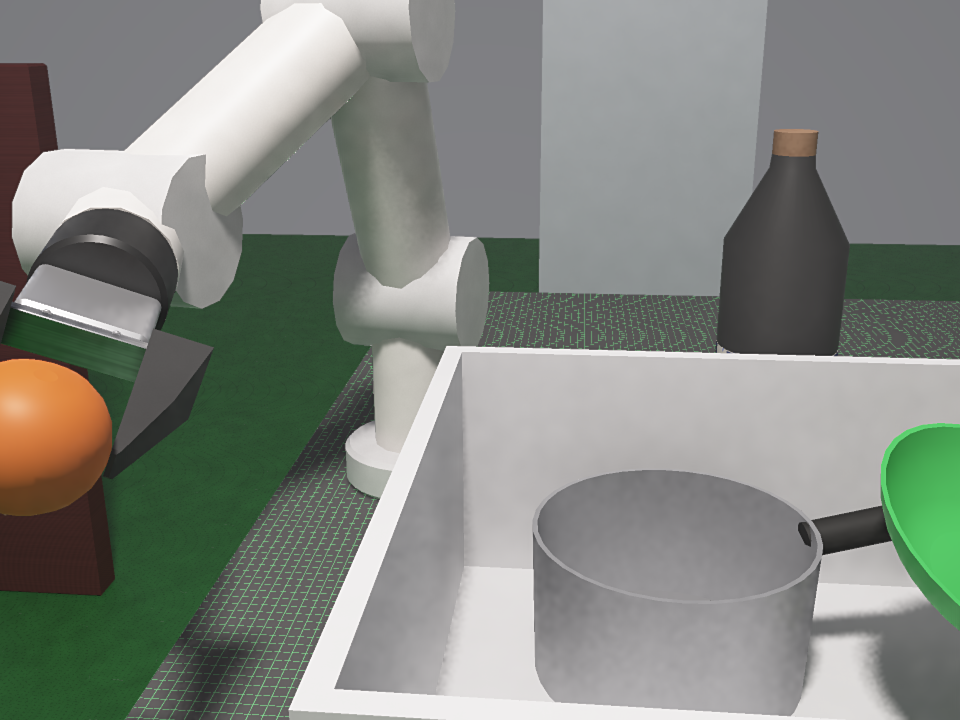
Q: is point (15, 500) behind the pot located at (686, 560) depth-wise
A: No.
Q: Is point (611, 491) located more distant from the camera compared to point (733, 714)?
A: Yes.
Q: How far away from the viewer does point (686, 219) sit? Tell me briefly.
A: Roughly 256.2 cm from the viewpoint.
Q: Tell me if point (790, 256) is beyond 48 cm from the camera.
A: Yes.
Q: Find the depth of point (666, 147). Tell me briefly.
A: Looks like 251.1 cm.
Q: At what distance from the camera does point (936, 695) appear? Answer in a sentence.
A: It's roughly 60.5 cm from the lens.
